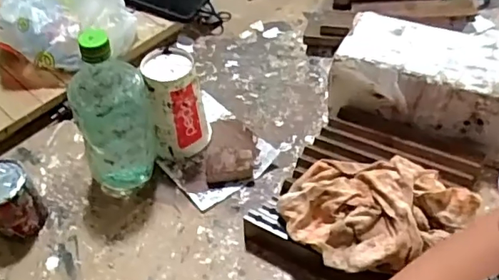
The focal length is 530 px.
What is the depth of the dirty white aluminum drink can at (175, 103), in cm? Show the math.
Edge pixels: (164, 48), (188, 158)
Actual size ≈ 13.8 cm
Apparent size = sqrt((188 - 164)^2 + (158 - 48)^2) = 113 px
Distance from the camera = focal length * actual size / apparent size = 530 * 13.8 / 113 = 64.7 cm
